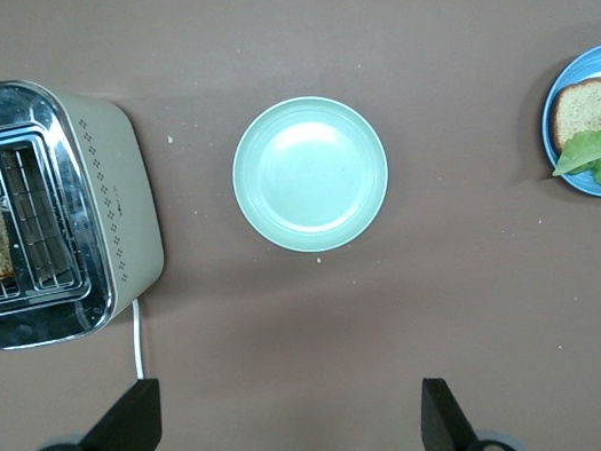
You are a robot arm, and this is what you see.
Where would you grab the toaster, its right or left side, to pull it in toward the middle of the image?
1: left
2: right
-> 2
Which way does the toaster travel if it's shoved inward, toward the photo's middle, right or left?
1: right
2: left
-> 1
